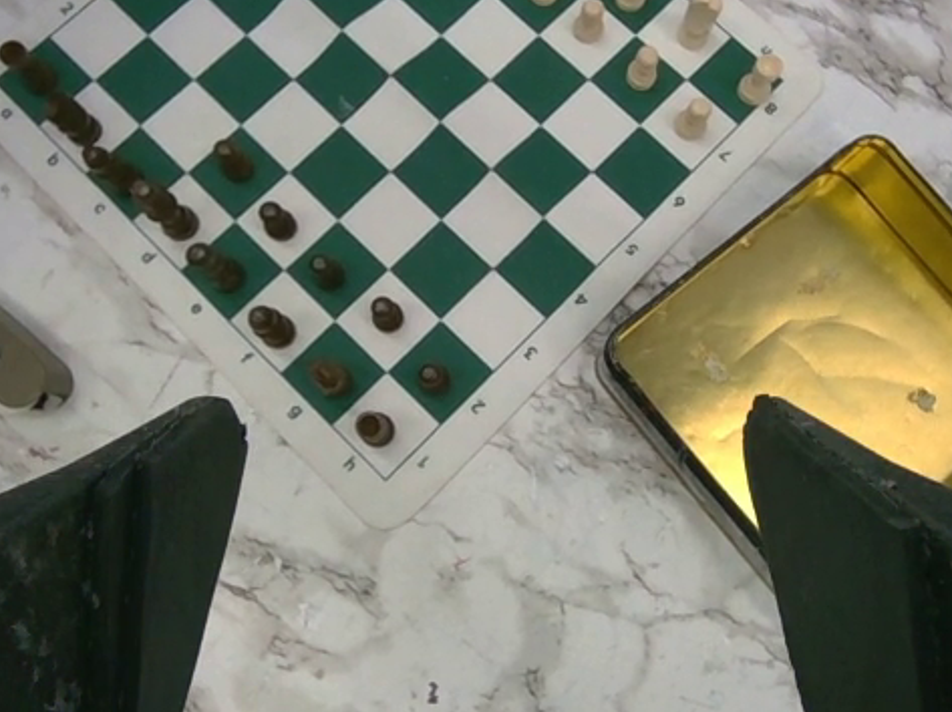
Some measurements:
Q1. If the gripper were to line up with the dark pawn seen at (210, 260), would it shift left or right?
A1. Left.

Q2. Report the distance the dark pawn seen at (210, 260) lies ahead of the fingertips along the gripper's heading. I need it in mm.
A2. 193 millimetres.

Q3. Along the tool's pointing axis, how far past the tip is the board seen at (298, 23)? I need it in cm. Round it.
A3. 34 centimetres.

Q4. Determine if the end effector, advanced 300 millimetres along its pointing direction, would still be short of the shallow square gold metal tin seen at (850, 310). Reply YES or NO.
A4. NO.

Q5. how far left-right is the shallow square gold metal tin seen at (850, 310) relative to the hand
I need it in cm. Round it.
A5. 17 centimetres to the right.

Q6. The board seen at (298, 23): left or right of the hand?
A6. Left.

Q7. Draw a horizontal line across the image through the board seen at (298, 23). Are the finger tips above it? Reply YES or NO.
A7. NO.

